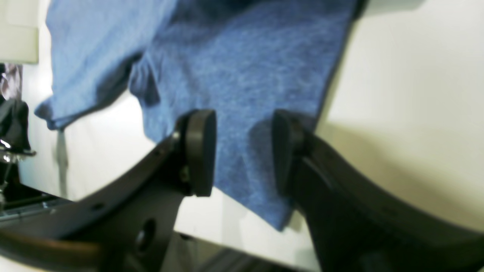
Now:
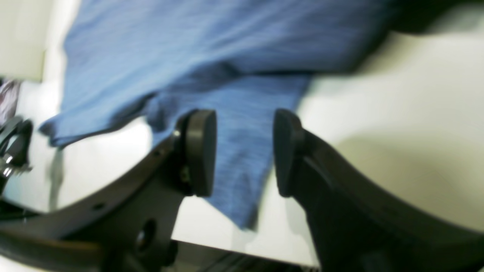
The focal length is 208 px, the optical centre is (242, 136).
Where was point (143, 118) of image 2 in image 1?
[130, 88]
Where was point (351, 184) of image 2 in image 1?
on the gripper
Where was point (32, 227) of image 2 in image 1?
on the gripper
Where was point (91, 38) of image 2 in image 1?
[71, 2]
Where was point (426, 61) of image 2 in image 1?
out of view
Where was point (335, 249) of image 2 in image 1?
on the gripper
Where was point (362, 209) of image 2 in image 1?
on the gripper
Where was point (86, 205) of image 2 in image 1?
on the gripper
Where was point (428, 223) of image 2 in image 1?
on the gripper
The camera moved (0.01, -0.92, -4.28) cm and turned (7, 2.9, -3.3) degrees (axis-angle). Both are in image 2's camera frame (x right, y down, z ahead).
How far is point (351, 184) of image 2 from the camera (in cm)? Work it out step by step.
Same point in image 1: it moves with the camera, so can't triangulate
Depth ≈ 6.3 cm
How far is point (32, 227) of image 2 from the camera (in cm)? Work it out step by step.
Same point in image 1: it moves with the camera, so can't triangulate
Depth ≈ 4.6 cm
